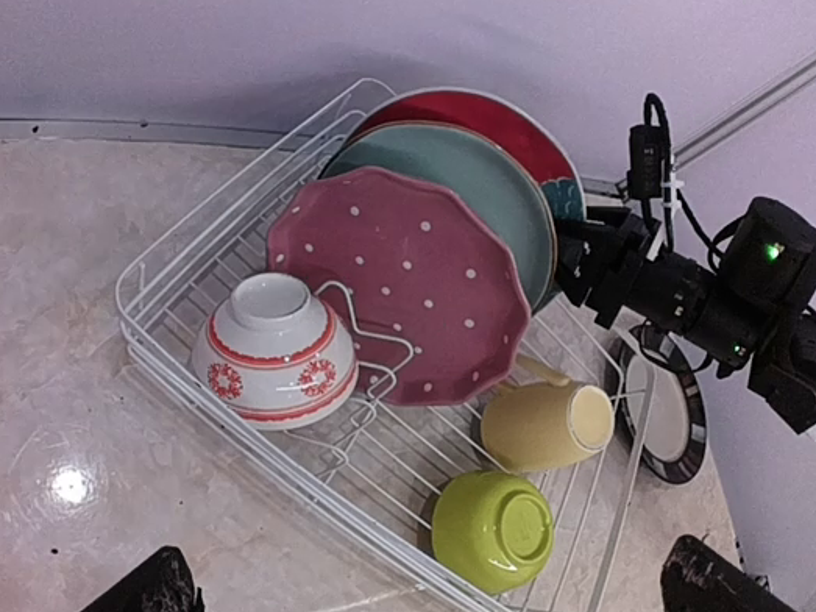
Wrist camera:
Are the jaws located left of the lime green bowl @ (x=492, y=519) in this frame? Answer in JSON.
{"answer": true}
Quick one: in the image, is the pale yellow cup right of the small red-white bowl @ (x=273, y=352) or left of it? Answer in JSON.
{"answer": "right"}
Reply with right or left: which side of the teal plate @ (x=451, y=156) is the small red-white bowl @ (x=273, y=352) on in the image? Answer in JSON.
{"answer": "left"}
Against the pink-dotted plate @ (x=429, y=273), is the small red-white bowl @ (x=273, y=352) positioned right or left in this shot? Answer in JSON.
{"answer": "left"}
